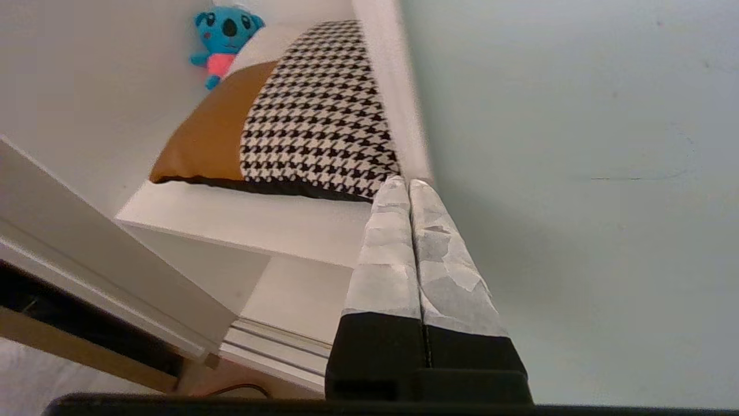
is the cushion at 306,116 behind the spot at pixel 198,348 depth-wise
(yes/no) No.
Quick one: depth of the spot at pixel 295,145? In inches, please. Approx. 19.5 inches.
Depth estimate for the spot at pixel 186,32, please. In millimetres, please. Approx. 744 millimetres.
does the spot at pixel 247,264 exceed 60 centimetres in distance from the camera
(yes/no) Yes.
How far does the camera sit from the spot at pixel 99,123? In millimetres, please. Approx. 629 millimetres.
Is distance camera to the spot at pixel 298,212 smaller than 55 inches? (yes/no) Yes.
